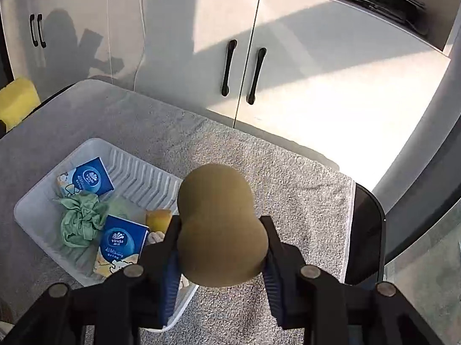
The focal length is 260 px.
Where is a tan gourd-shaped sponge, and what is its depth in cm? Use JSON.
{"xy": [223, 243], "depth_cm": 9.0}
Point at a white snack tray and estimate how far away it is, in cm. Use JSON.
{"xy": [150, 187], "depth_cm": 38.6}
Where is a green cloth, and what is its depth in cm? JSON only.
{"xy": [84, 219], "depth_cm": 29.4}
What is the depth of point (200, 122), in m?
0.522
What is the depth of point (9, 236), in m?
0.278
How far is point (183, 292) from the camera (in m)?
0.256
